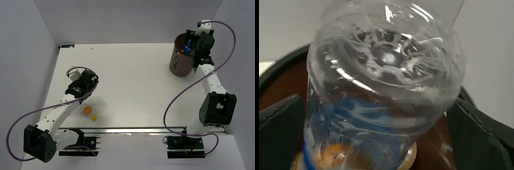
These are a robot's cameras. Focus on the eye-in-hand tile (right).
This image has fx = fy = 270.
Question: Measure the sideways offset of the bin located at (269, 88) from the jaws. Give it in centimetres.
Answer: About 8.8cm left.

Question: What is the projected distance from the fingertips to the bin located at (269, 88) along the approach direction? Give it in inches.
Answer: Still 1.7in.

